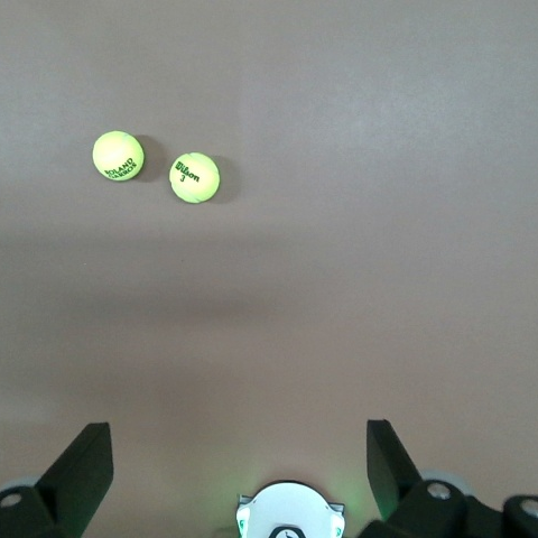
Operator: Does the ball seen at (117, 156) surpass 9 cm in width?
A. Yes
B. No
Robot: B
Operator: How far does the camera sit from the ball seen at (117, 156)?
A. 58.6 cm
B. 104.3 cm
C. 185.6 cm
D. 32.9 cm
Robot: A
